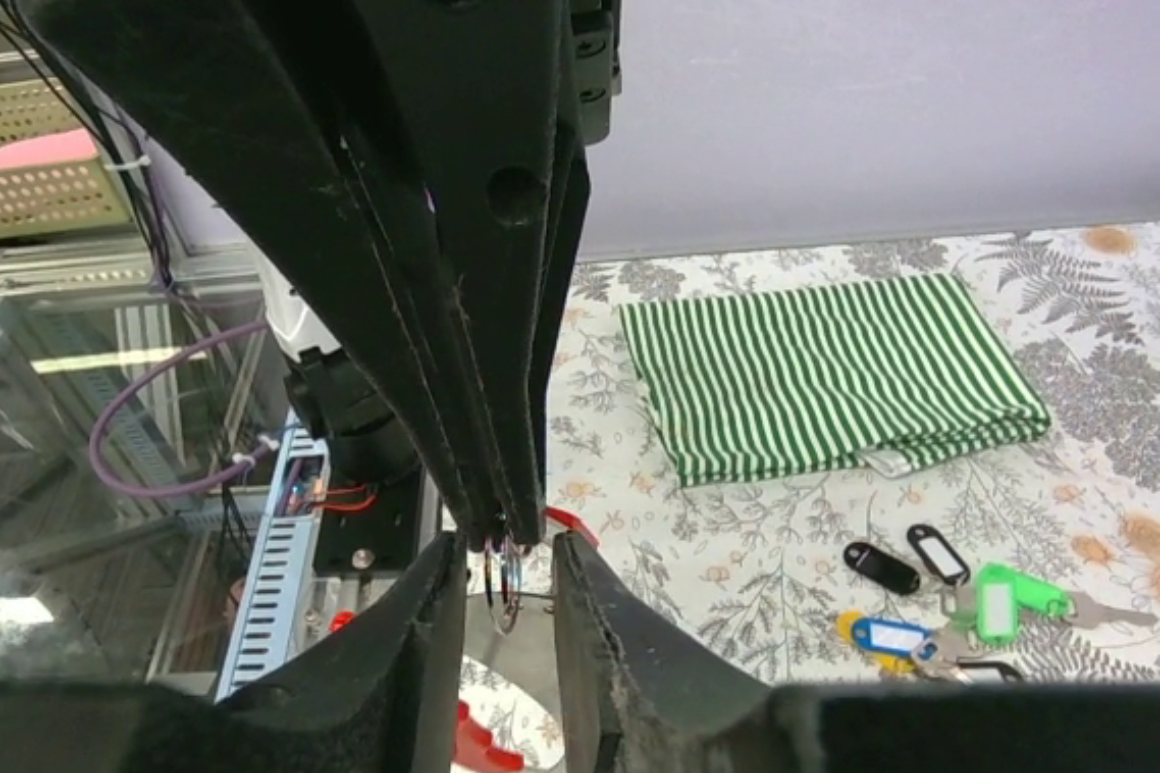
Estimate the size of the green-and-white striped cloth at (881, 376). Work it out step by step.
Real span: about 27.2 cm
Edges: (649, 399), (1014, 363)
Apparent span = sqrt((1014 - 649)^2 + (399 - 363)^2) = 367 px
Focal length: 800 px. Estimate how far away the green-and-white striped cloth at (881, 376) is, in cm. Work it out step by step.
Depth = focal length * real span / apparent span = 800 * 27.2 / 367 = 59.3 cm
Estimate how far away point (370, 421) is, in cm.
50.9
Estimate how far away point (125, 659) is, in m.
0.517
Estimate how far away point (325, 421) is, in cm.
48.8
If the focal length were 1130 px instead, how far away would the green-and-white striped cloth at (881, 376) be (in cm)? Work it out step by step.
Depth = focal length * real span / apparent span = 1130 * 27.2 / 367 = 83.7 cm
